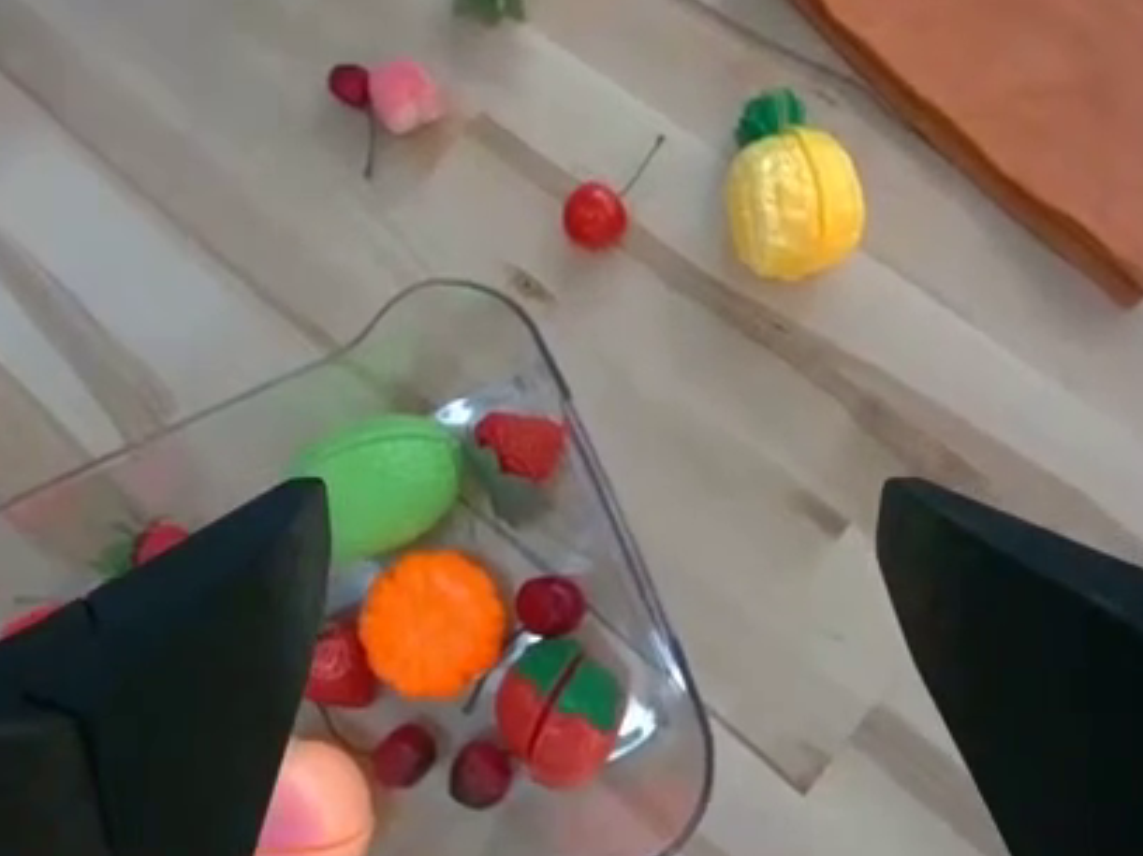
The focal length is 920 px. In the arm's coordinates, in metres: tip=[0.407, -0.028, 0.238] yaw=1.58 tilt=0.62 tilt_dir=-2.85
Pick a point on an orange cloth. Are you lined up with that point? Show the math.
Orange cloth: pixel (1138, 102)
Spot straight below the gripper: (705, 561)
Gap right in the image ≈ 0.170 m
Gap up in the image ≈ 0.169 m
Image right, in the arm's axes = (cos(yaw), sin(yaw)) = (cos(1.58), sin(1.58)) = (-0.009, 1.000)
Image up, in the arm's axes = (-sin(yaw), cos(yaw)) = (-1.000, -0.009)
Move = gap right · image right + gap up · image up = 0.170 · (-0.009, 1.000) + 0.169 · (-1.000, -0.009) = (-0.171, 0.168) m
New position = tip + move = (0.407, -0.028) + (-0.171, 0.168) = (0.236, 0.140) m
Length of the move = √((-0.171)² + 0.168²) = 0.240 m
Lined up (within 0.02 m)? 0.240 ≥ 0.02, so no
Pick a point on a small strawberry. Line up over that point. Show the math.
Small strawberry: pixel (526, 436)
Spot straight below the gripper: (705, 561)
Gap right in the image ≈ -0.063 m
Gap up in the image ≈ 0.046 m
Image right, in the arm's axes = (cos(yaw), sin(yaw)) = (cos(1.58), sin(1.58)) = (-0.009, 1.000)
Image up, in the arm's axes = (-sin(yaw), cos(yaw)) = (-1.000, -0.009)
Move = gap right · image right + gap up · image up = -0.063 · (-0.009, 1.000) + 0.046 · (-1.000, -0.009) = (-0.045, -0.063) m
New position = tip + move = (0.407, -0.028) + (-0.045, -0.063) = (0.362, -0.091) m
Length of the move = √((-0.045)² + (-0.063)²) = 0.077 m
Lined up before moving (within 0.02 m)? 0.077 ≥ 0.02, so no
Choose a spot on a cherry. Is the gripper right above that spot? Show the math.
Cherry: pixel (551, 602)
Spot straight below the gripper: (705, 561)
Gap right in the image ≈ -0.053 m
Gap up in the image ≈ -0.015 m
Image right, in the arm's axes = (cos(yaw), sin(yaw)) = (cos(1.58), sin(1.58)) = (-0.009, 1.000)
Image up, in the arm's axes = (-sin(yaw), cos(yaw)) = (-1.000, -0.009)
Move = gap right · image right + gap up · image up = -0.053 · (-0.009, 1.000) + (-0.015) · (-1.000, -0.009) = (0.015, -0.053) m
New position = tip + move = (0.407, -0.028) + (0.015, -0.053) = (0.422, -0.081) m
Length of the move = √(0.015² + (-0.053)²) = 0.055 m
Lined up (within 0.02 m)? 0.055 ≥ 0.02, so no
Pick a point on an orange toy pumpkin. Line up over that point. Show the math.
Orange toy pumpkin: pixel (431, 613)
Spot straight below the gripper: (705, 561)
Gap right in the image ≈ -0.092 m
Gap up in the image ≈ -0.017 m
Image right, in the arm's axes = (cos(yaw), sin(yaw)) = (cos(1.58), sin(1.58)) = (-0.009, 1.000)
Image up, in the arm's axes = (-sin(yaw), cos(yaw)) = (-1.000, -0.009)
Move = gap right · image right + gap up · image up = -0.092 · (-0.009, 1.000) + (-0.017) · (-1.000, -0.009) = (0.018, -0.092) m
New position = tip + move = (0.407, -0.028) + (0.018, -0.092) = (0.425, -0.120) m
Length of the move = √(0.018² + (-0.092)²) = 0.094 m
Lined up before moving (within 0.02 m)? 0.094 ≥ 0.02, so no
